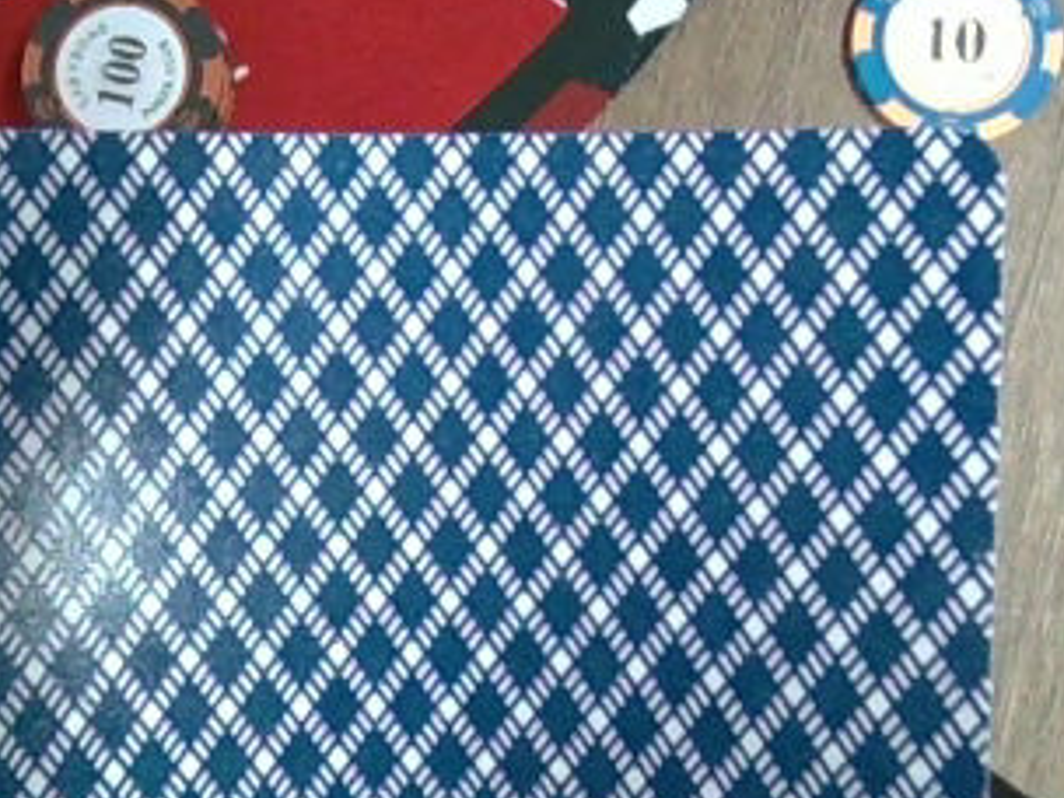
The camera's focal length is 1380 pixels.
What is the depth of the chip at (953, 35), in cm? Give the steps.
Physical size ≈ 4.0 cm
Edge pixels: (853, 19), (1060, 53)
Apparent size = √((1060 − 853)² + (53 − 19)²) = 210 px
Distance from the camera = focal length × physical size / apparent size = 1380 × 4.0 / 210 = 26.3 cm
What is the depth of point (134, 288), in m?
0.07
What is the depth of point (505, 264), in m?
0.07
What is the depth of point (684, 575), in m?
0.07
